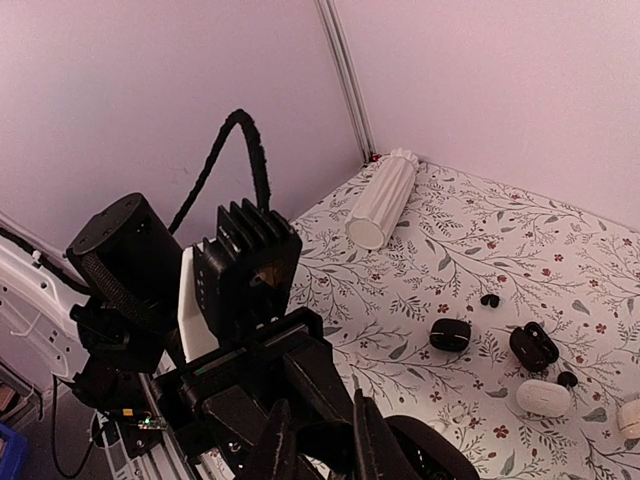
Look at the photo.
Looking at this photo, what's the depth of the spot at (x=606, y=149)?
15.9 inches.

How much more distant than the spot at (x=399, y=289) is the spot at (x=312, y=23)?
6.3 inches.

how far is it the spot at (x=312, y=23) to the spot at (x=399, y=289)
23.9 inches.

Distance of the spot at (x=113, y=406) from the lens?
15.9 inches.

how far the spot at (x=113, y=23) from the spot at (x=475, y=33)
24.6 inches.

